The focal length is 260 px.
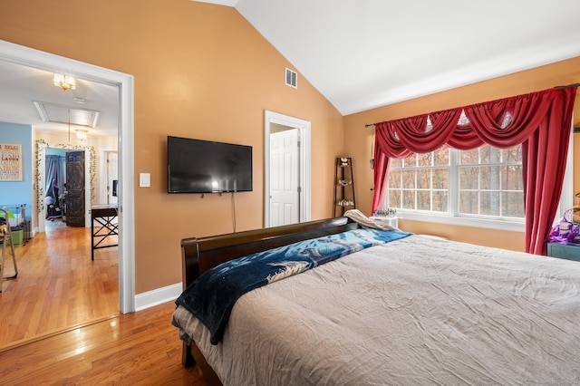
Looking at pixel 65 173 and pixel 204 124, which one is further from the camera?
pixel 65 173

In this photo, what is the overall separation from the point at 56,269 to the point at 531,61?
612 cm

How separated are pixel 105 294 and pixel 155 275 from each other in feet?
2.17

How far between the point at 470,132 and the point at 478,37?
1.01 m

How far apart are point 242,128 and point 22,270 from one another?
11.0 ft

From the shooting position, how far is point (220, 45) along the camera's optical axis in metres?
2.96

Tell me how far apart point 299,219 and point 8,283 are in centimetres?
354

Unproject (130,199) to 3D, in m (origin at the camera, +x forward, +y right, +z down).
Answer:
(2.37, -1.45, 0.06)

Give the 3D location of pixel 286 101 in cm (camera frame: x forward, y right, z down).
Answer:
(371, -5, -131)

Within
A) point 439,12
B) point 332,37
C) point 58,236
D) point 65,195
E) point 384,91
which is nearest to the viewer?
point 439,12

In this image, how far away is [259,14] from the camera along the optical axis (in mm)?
3090

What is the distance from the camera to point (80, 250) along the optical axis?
14.2 ft

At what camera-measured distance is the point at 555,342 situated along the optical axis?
792 millimetres

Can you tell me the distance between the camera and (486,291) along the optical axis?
3.83 ft

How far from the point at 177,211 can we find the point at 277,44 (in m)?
2.53

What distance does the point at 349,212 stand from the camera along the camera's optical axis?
261cm

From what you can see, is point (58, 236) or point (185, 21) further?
point (58, 236)

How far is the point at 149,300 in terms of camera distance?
249 cm

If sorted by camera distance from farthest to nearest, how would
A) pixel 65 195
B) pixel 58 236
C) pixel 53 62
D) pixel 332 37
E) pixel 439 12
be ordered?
pixel 65 195 → pixel 58 236 → pixel 332 37 → pixel 439 12 → pixel 53 62

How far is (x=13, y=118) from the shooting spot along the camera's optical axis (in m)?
4.88

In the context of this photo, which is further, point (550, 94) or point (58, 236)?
point (58, 236)

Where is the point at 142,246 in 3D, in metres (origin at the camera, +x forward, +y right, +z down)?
(2.46, -1.39, 0.50)

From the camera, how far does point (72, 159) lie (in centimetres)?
646
